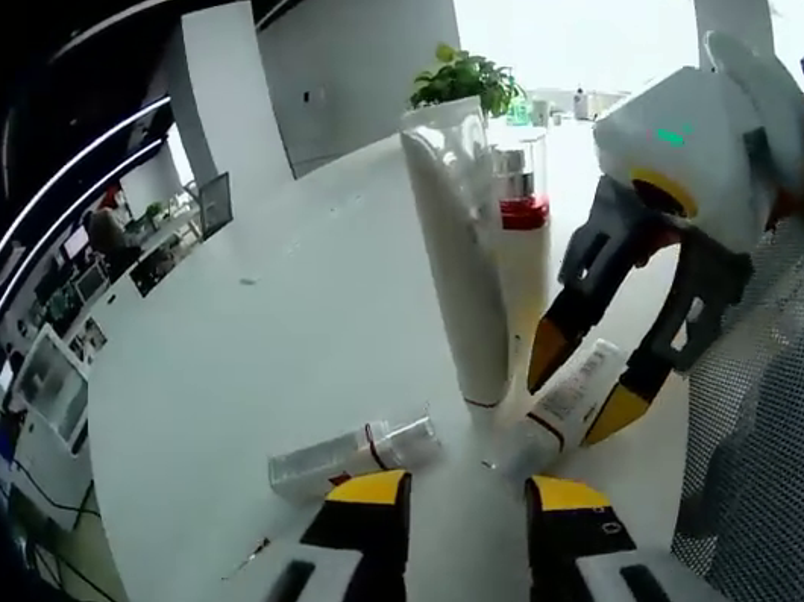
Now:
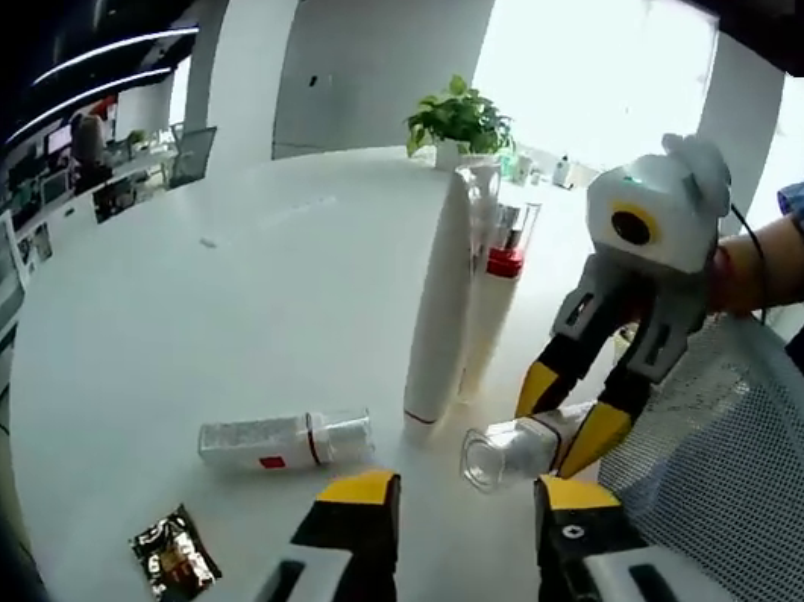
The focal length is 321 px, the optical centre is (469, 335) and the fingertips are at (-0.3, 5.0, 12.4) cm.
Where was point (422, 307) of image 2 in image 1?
[437, 290]
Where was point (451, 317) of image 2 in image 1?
[472, 292]
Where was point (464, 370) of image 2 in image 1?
[518, 338]
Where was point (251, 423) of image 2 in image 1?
[312, 448]
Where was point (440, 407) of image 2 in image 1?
[500, 385]
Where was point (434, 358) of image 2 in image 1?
[473, 338]
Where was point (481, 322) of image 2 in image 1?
[518, 284]
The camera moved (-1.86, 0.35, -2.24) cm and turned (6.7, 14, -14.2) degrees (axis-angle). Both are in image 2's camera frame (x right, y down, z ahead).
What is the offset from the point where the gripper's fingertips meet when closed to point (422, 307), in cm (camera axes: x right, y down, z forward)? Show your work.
Match in image 1: (437, 290)
Lens distortion: small
Without the rotation = (437, 290) rotated by (-6.7, -14, 14.2) degrees = (364, 310)
Shift in x = 364 - 422 = -58 px
Pixels from centre = 364 - 469 = -105 px
Depth = (focal length × move right - pixels from centre × move ahead) / shift = (321 × (-1.86) - (-105) × (-2.24)) / (-58) = (-597.06 - 235.2) / (-58) = -832.26 / (-58) = 14.3 cm
Right of the camera = (x - centre x) × depth / focal length = (422 - 469) × 14.3 / 321 = -2.1 cm
Down from the camera = (y - centre y) × depth / focal length = (307 - 335) × 14.3 / 321 = -1.2 cm
Offset = (right, down, depth) - fingertips = (-2.1, -1.2, 14.3) - (-0.3, 5.0, 12.4) = (-1.8, -6.2, 1.9) cm
Would closing now pinch that exact spot? no
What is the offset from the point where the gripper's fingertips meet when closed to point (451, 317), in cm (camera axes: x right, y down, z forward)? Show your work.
Match in image 1: (472, 292)
Lens distortion: small
Without the rotation = (472, 292) rotated by (-6.7, -14, 14.2) degrees = (399, 321)
Shift in x = 399 - 451 = -52 px
Pixels from centre = 399 - 469 = -70 px
Depth = (focal length × move right - pixels from centre × move ahead) / shift = (321 × (-1.86) - (-70) × (-2.24)) / (-52) = (-597.06 - 156.8) / (-52) = -753.86 / (-52) = 14.5 cm
Right of the camera = (x - centre x) × depth / focal length = (451 - 469) × 14.5 / 321 = -0.8 cm
Down from the camera = (y - centre y) × depth / focal length = (317 - 335) × 14.5 / 321 = -0.8 cm
Offset = (right, down, depth) - fingertips = (-0.8, -0.8, 14.5) - (-0.3, 5.0, 12.4) = (-0.5, -5.8, 2.1) cm
Would closing now pinch that exact spot? no
